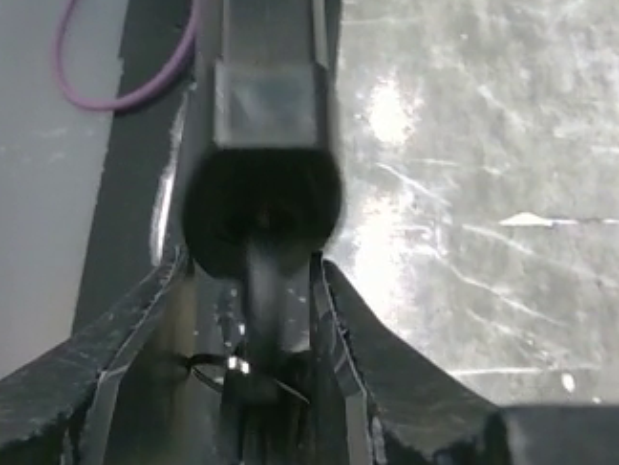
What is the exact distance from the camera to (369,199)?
1.454 feet

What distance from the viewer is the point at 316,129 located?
12.5cm

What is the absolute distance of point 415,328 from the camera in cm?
40.9

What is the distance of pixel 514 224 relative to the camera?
1.354 feet

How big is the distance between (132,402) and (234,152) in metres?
0.049

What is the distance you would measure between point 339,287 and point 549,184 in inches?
12.49

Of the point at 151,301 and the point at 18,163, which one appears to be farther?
the point at 18,163

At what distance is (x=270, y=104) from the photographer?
12.7cm

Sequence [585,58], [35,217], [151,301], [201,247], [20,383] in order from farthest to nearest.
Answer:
[35,217] → [585,58] → [201,247] → [151,301] → [20,383]

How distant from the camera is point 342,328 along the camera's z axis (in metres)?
0.106

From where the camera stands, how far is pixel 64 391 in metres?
0.083

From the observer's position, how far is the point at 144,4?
0.546m

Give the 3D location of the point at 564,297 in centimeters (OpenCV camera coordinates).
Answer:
(13.0, 3.3, 39.2)

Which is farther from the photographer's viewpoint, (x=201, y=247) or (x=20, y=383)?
(x=201, y=247)

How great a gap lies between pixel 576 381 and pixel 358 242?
5.35 inches

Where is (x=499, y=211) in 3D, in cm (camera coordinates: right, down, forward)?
(10.4, -1.2, 41.8)

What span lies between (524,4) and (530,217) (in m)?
0.139

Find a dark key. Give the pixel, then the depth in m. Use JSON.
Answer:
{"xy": [272, 307], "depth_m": 0.136}
